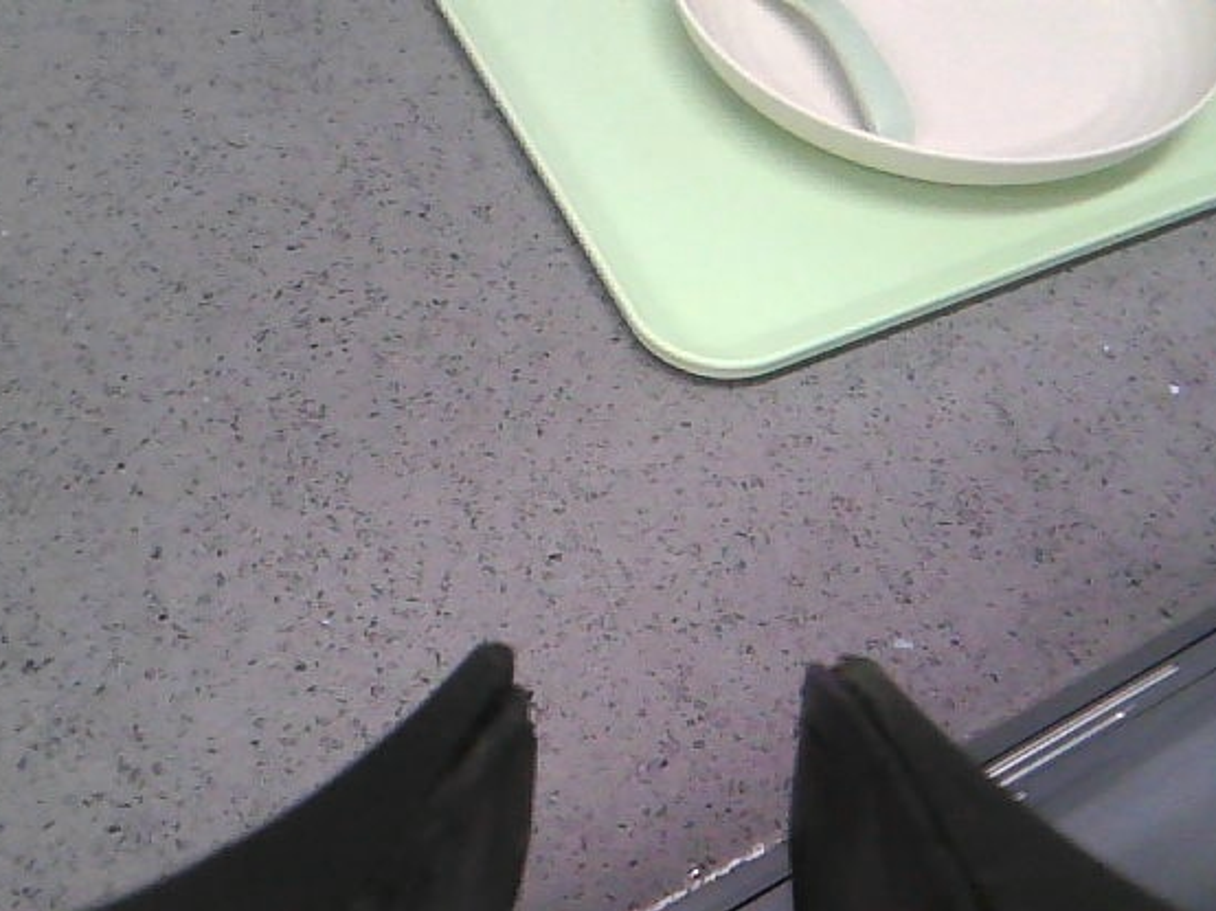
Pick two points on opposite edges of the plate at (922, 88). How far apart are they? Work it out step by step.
Actual size ≈ 17.3 cm
Edge pixels: (738, 92), (1214, 92)
Size in pixels = 1214 − 738 = 476 px
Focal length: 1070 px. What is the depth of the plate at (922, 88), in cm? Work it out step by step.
Distance from the camera = focal length × actual size / size in pixels = 1070 × 17.3 / 476 = 38.9 cm
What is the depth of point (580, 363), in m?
0.346
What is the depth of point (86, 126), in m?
0.386
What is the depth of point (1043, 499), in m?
0.331
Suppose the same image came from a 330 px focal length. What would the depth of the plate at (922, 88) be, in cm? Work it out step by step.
Distance from the camera = focal length × actual size / size in pixels = 330 × 17.3 / 476 = 12.0 cm
